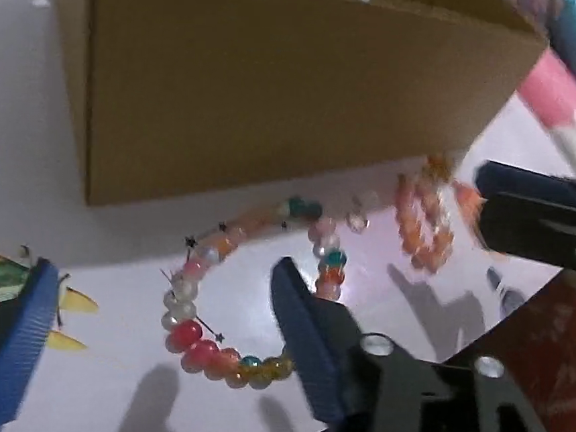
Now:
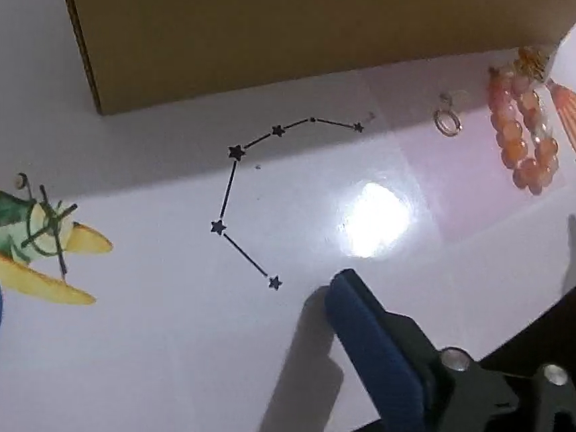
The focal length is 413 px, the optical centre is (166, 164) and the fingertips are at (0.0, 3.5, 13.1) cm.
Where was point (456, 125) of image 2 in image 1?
[364, 222]
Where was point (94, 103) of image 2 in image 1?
[84, 197]
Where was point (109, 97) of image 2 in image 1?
[98, 195]
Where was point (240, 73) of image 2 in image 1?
[197, 181]
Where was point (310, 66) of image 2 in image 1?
[250, 177]
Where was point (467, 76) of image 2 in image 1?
[379, 181]
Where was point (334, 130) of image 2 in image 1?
[265, 227]
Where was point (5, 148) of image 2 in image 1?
[8, 224]
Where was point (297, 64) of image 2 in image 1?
[240, 175]
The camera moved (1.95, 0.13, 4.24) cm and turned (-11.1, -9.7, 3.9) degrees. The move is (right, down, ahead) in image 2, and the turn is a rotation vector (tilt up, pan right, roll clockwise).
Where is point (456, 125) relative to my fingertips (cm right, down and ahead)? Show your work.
In image 1: (364, 222)
Lens distortion: too large to triangulate
Depth ≈ 14.0 cm
Right of the camera ≈ 12.0 cm
Down from the camera ≈ -1.6 cm
From the fingertips = (right, down, depth) - fingertips = (12.0, -1.6, 14.0) - (0.0, 3.5, 13.1) = (12.0, -5.1, 0.9) cm
Is that point where the fingertips would close? no
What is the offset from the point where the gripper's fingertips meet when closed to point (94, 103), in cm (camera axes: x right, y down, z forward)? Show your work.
In image 1: (84, 197)
Lens distortion: small
With the camera's turn undone = (84, 197) rotated by (11.1, 9.7, -3.9) degrees = (155, 120)
Shift in x = 155 - 94 = 61 px
Pixels from centre = 155 - 166 = -11 px
Depth = (focal length * move right - pixels from centre * move ahead) / shift = (413 * 1.95 - (-11) * 4.24) / 61 = (805.35 - (-46.64)) / 61 = 851.99 / 61 = 14.0 cm
Right of the camera = (x - centre x) * depth / focal length = (94 - 166) * 14.0 / 413 = -2.4 cm
Down from the camera = (y - centre y) * depth / focal length = (103 - 164) * 14.0 / 413 = -2.1 cm
From the fingertips = (right, down, depth) - fingertips = (-2.4, -2.1, 14.0) - (0.0, 3.5, 13.1) = (-2.4, -5.6, 0.9) cm
Is that point where the fingertips would close? no
